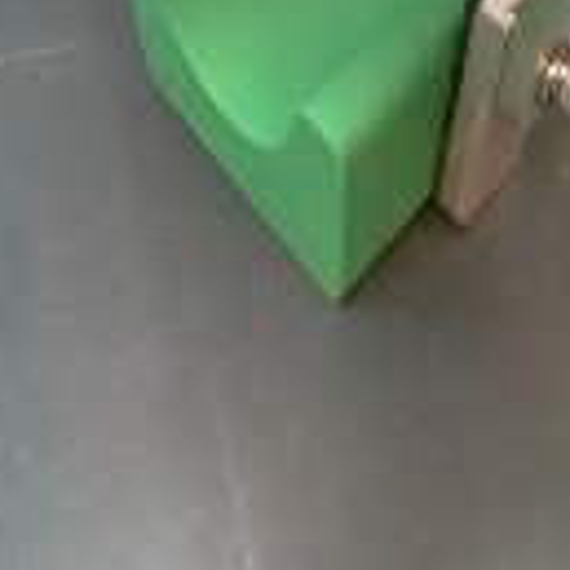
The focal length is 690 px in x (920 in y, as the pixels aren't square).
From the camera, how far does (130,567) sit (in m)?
0.113

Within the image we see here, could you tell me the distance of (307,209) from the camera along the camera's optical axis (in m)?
0.122

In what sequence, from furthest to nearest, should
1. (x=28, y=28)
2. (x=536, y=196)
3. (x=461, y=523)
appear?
(x=28, y=28), (x=536, y=196), (x=461, y=523)

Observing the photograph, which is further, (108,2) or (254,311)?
(108,2)

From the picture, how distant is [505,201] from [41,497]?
0.309ft

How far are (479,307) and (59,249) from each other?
0.081m

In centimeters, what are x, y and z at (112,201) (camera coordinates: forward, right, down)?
(14.2, -3.5, -1.3)

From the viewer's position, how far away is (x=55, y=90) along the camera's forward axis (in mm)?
154

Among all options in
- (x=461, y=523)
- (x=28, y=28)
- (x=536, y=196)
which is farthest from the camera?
(x=28, y=28)

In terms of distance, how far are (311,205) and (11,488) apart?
62 mm

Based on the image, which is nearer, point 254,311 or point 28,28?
point 254,311

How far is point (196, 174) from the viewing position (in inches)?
5.63

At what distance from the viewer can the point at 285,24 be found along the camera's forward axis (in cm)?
13.3

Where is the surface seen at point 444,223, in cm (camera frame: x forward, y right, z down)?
(13.5, 3.1, -0.9)

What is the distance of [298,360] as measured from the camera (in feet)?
0.412

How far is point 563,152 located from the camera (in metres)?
0.140

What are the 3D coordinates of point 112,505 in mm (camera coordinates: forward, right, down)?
(118, -28, 27)

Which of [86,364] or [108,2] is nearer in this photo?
[86,364]

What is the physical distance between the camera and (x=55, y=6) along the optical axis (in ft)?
0.543

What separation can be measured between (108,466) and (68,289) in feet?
0.094

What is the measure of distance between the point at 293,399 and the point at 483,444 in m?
0.033

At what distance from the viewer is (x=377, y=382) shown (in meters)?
0.123

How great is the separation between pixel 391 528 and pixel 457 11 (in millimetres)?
64
